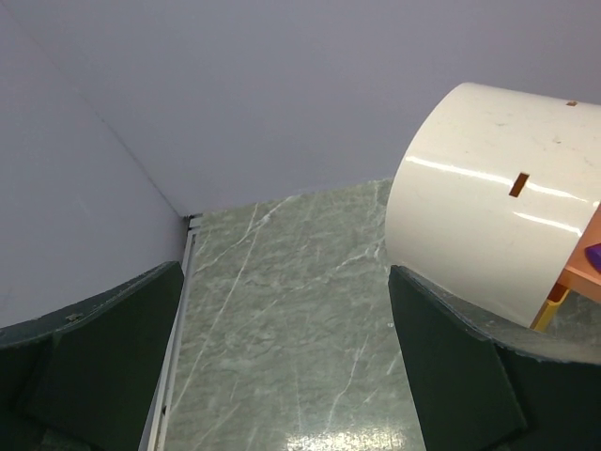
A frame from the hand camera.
[request] Please give distance of the spot near 493,201 from the spot near 584,274. [cm]
[reply] 8.8
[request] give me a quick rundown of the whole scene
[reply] Two dark gripper fingers are open over a grey-green veined surface, with plain grey walls meeting in a corner behind it. On the right is a big glossy white curved object with small brown rectangular marks, and bits of orange, yellow and purple show at its edge. A pale strip runs along the base of the left wall.
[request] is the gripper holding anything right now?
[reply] No, nothing.
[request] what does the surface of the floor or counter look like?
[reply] It's grey-green with pale, marble-like veins running through it.
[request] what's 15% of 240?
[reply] 15% of 240 is 36.
